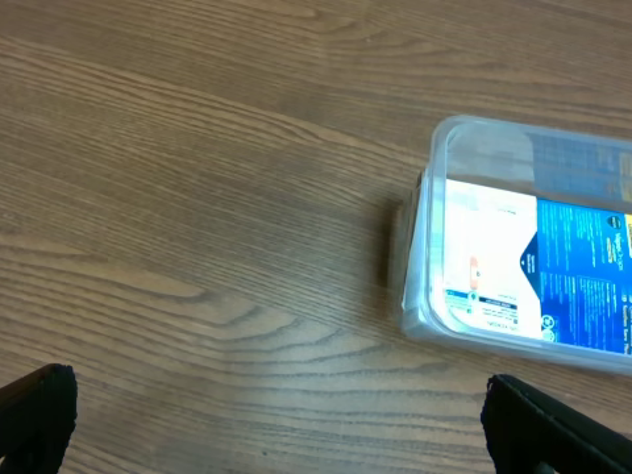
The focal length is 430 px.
Query: Compute the depth of the point at (153, 171) in camera coordinates.
A. 328 millimeters
B. 486 millimeters
Result: A
Query: Distance from the point at (290, 211) to the point at (153, 171)?
A. 167 millimeters
B. 369 millimeters
C. 113 millimeters
D. 248 millimeters
Result: C
Query: In this picture, how far from the camera is the point at (252, 291)?
A. 456 millimeters
B. 309 millimeters
Result: B
Query: distance the point at (258, 244) and the point at (156, 74)
A. 93 millimeters
B. 177 millimeters
Result: B
Query: So how far away from us is the point at (156, 74) in this picture?
A. 174 millimeters
B. 357 millimeters
Result: B
Query: How far back from the lens is the point at (258, 244)?
A. 175 millimeters
B. 588 millimeters
C. 321 millimeters
Result: C
